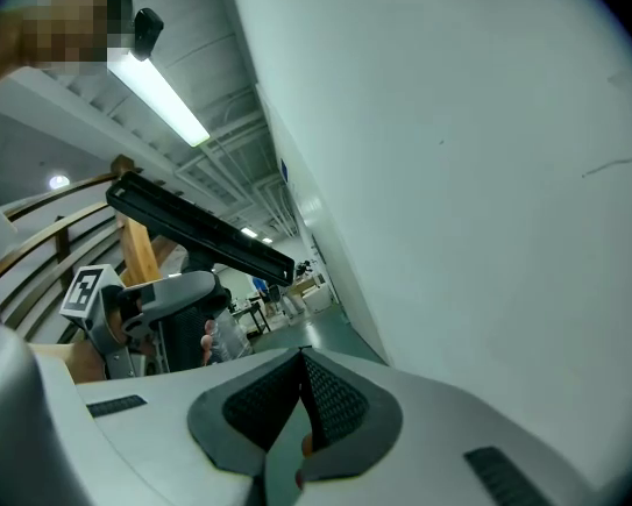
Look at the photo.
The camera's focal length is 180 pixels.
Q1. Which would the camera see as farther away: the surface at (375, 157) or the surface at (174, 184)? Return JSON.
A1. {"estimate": "surface at (174, 184)"}

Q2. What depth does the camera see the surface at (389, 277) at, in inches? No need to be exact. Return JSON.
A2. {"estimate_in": 23}

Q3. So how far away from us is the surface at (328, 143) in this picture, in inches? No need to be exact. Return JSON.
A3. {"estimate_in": 21}

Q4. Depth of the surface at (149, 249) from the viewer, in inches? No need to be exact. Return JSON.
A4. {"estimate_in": 38}

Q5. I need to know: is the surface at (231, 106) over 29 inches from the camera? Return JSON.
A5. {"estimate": true}

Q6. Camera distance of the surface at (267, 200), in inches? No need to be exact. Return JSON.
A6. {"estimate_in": 130}

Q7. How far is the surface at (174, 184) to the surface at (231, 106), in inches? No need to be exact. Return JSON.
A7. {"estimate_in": 43}

